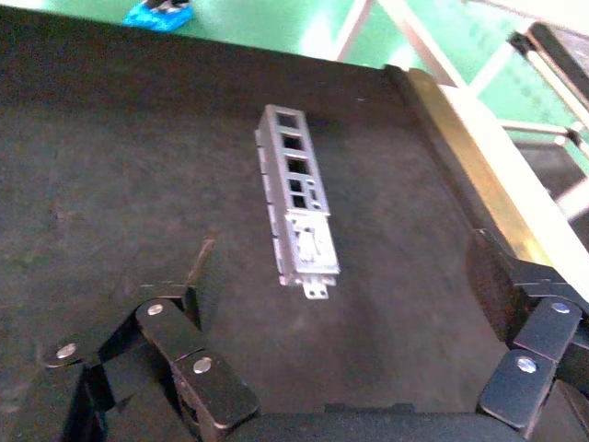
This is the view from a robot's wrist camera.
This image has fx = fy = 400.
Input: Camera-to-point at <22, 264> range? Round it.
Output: 21 cm.
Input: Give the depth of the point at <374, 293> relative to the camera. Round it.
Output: 28 cm.
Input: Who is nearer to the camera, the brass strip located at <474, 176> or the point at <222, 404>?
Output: The point at <222, 404>.
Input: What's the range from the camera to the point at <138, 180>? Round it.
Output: 26 cm.
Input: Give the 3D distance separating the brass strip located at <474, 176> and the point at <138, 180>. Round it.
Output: 30 cm.
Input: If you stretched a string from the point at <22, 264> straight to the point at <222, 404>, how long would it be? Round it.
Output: 18 cm.
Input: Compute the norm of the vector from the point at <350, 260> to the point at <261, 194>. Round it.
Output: 8 cm.
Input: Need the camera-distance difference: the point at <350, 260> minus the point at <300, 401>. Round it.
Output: 7 cm.
